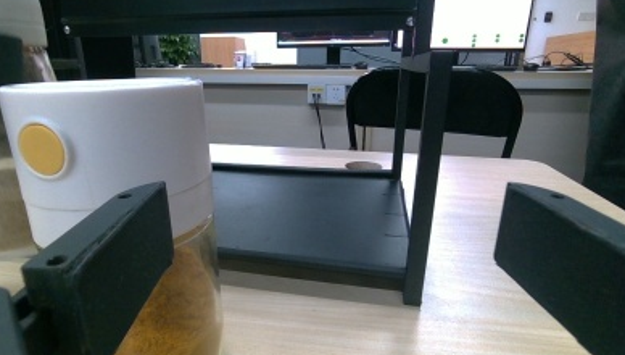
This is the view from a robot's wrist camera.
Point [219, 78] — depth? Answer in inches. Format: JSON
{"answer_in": 66.0}
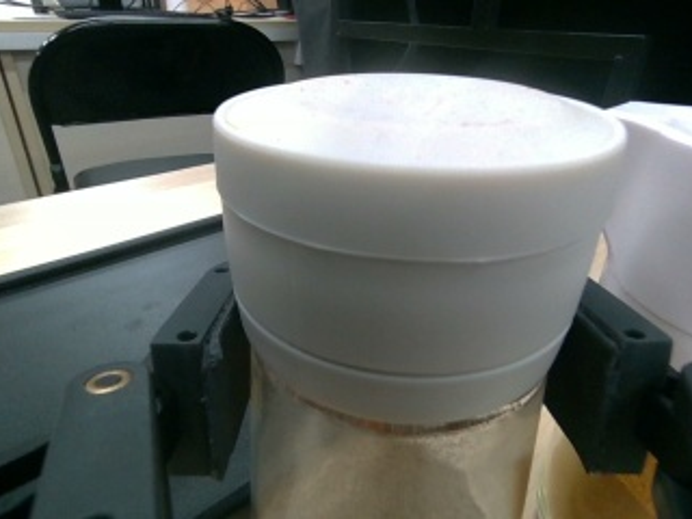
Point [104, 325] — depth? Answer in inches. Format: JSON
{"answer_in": 10.0}
